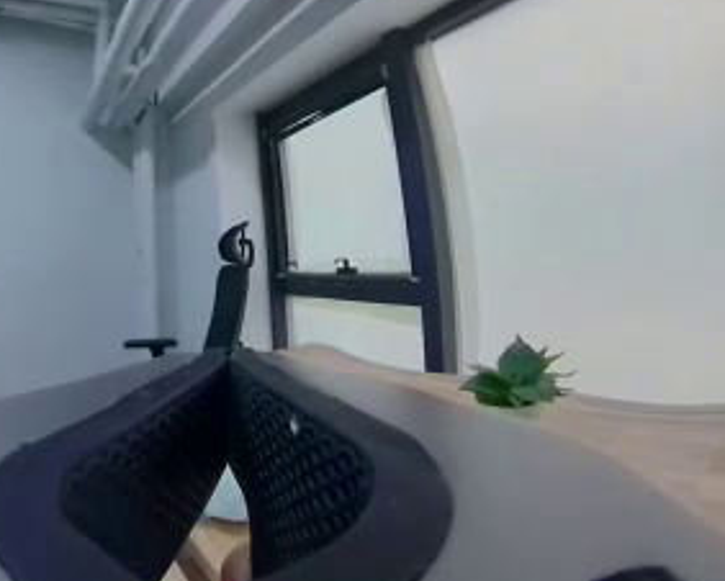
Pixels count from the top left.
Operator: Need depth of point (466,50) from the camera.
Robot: Around 112.7 centimeters.
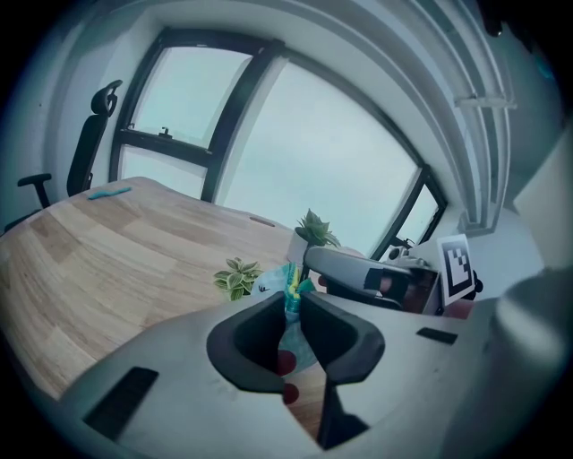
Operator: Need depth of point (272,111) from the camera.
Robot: Around 69.4 centimeters.
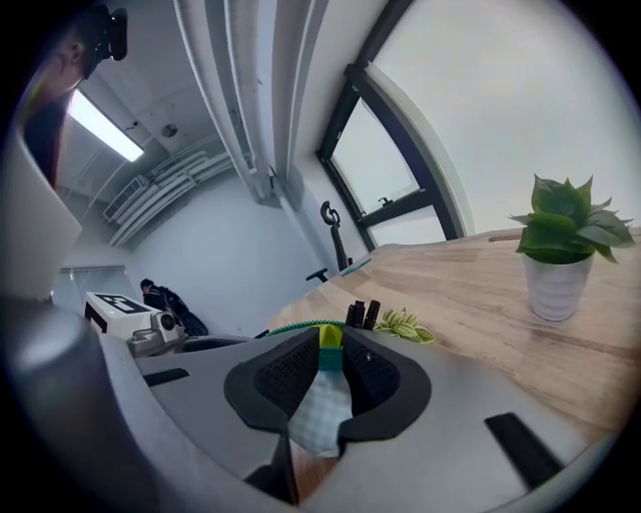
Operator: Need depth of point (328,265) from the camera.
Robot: Around 207.9 centimeters.
